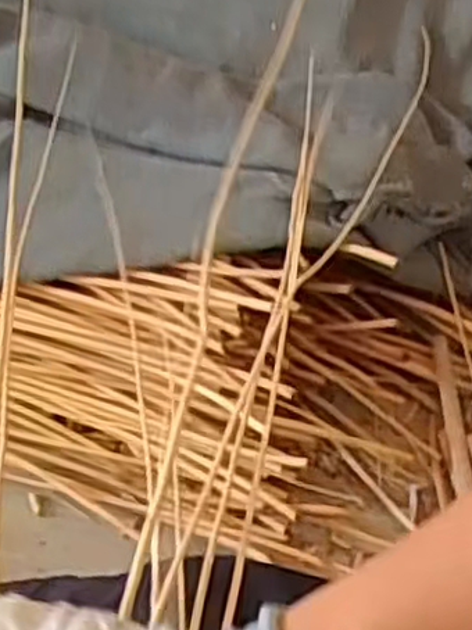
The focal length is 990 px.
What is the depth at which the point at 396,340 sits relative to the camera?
0.903m

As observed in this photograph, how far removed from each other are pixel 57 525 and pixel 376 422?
0.975 ft

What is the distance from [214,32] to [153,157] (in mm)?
156

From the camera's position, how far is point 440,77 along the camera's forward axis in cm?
92.9

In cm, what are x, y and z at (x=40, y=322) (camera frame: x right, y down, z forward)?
(-17.1, 0.7, 87.7)

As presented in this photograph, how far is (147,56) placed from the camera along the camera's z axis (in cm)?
95.2

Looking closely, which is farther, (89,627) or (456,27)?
(456,27)

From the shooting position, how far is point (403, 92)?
91.8 cm

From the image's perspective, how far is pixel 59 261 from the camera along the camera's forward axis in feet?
2.818

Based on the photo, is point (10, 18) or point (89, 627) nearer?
point (89, 627)

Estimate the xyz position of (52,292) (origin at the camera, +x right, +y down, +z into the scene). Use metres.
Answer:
(-0.159, -0.019, 0.869)

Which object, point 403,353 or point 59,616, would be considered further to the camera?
point 403,353

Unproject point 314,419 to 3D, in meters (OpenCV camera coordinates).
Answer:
(0.069, 0.092, 0.859)

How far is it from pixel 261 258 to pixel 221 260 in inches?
1.31

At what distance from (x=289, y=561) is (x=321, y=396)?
0.156m

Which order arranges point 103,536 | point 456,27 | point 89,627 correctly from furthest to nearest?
point 456,27 > point 103,536 > point 89,627

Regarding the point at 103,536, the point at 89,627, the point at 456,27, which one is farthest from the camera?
the point at 456,27

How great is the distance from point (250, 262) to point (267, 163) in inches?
3.87

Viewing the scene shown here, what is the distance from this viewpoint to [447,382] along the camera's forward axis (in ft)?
2.912

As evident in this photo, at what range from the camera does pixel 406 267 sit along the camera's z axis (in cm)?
88.3

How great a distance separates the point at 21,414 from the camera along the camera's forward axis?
2.921 feet

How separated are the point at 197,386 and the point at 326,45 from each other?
33.9cm

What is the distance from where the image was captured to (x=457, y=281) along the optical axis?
2.922 ft
